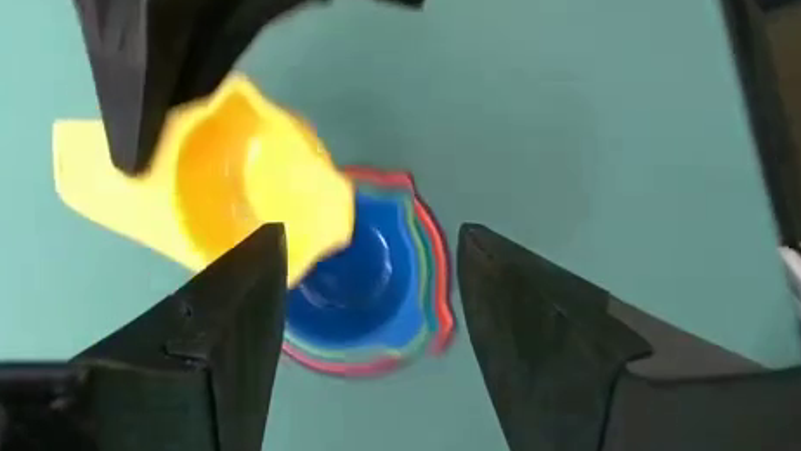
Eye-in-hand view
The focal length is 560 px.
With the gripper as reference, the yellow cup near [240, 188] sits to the left.
